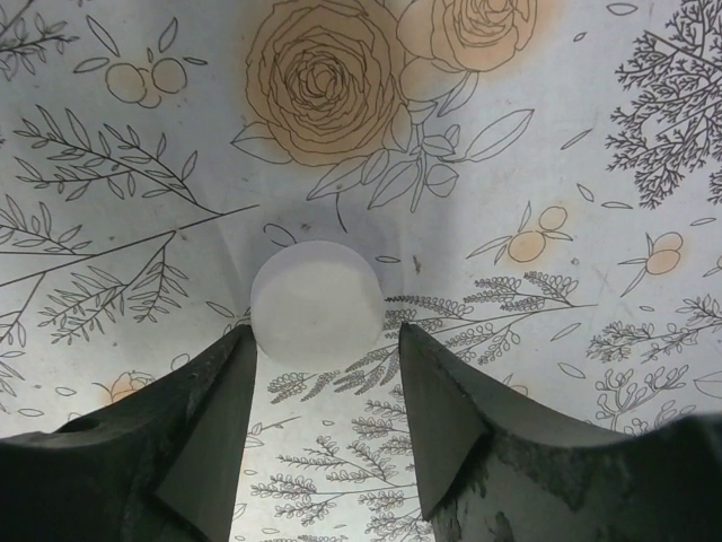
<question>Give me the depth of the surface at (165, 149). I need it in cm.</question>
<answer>12.2 cm</answer>
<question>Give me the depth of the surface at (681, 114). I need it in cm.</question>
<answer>14.0 cm</answer>
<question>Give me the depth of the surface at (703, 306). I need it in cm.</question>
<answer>17.4 cm</answer>
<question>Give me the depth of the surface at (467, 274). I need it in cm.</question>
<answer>15.4 cm</answer>
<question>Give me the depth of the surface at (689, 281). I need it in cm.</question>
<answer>16.8 cm</answer>
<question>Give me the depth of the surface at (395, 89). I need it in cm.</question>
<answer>12.5 cm</answer>
